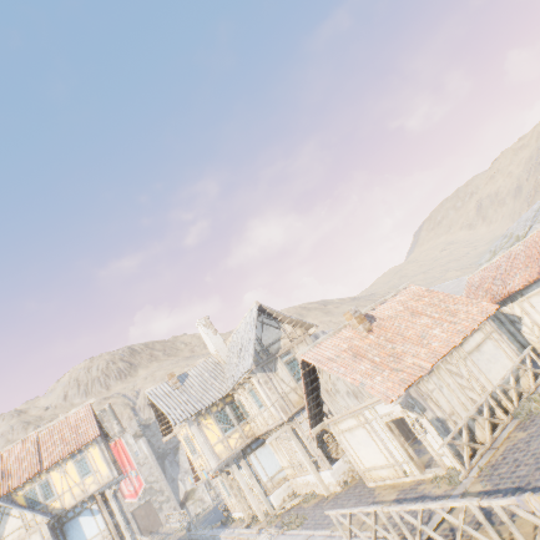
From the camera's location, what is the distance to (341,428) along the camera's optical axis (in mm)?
17674

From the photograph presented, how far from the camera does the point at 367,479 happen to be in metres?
17.5

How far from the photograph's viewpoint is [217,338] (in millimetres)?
27554

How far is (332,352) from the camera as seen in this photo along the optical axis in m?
16.2

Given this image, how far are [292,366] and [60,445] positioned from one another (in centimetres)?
1840

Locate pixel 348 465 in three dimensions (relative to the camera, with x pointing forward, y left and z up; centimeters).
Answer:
(2037, -384, -977)

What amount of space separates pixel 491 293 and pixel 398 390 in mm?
9518

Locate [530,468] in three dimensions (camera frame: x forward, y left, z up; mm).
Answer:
(10980, -6795, -5209)

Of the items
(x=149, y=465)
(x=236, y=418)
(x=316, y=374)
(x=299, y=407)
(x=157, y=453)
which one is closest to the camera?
(x=316, y=374)

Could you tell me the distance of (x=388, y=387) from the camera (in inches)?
547

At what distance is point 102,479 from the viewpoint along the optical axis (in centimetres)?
2701

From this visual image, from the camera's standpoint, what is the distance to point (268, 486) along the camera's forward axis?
2345cm

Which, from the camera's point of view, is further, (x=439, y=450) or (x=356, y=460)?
(x=356, y=460)

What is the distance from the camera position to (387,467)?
1612 centimetres

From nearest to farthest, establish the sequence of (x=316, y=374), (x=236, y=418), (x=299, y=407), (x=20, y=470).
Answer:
(x=316, y=374)
(x=299, y=407)
(x=236, y=418)
(x=20, y=470)

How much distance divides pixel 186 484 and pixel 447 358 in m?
56.2

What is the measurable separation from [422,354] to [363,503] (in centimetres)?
645

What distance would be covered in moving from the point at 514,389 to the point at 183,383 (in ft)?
59.2

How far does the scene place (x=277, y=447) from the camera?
23778 mm

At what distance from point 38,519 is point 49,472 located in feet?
8.78

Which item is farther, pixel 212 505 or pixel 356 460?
pixel 212 505

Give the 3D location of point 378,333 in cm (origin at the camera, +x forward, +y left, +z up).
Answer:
(1694, -445, -266)

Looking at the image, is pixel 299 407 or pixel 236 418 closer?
pixel 299 407
